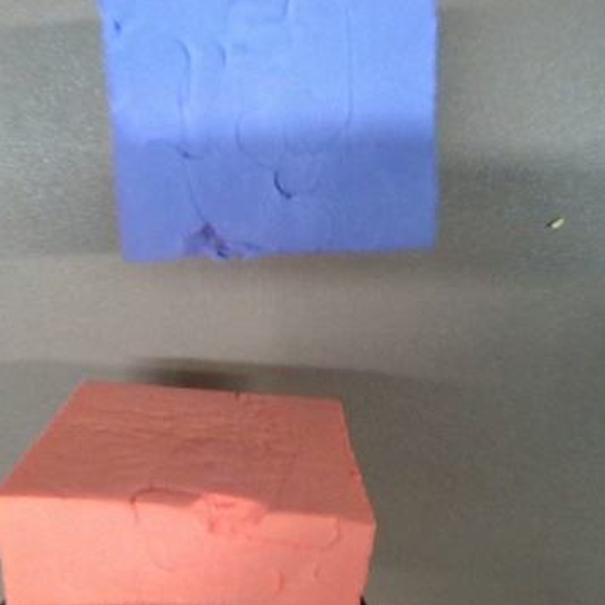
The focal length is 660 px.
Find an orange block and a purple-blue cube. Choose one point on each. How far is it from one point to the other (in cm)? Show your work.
Orange block: pixel (187, 529), depth ≈ 11.2 cm
Purple-blue cube: pixel (271, 56), depth ≈ 12.1 cm
Offset across the image ≈ 8.6 cm
Depth offset = 12.1 - 11.2 = 0.9 cm
Distance = √(offset across the image² + depth offset²) = √(8.6² + 0.9²) = 8.6 cm
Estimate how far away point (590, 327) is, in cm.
19.1
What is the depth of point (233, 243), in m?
0.13
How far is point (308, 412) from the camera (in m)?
0.15
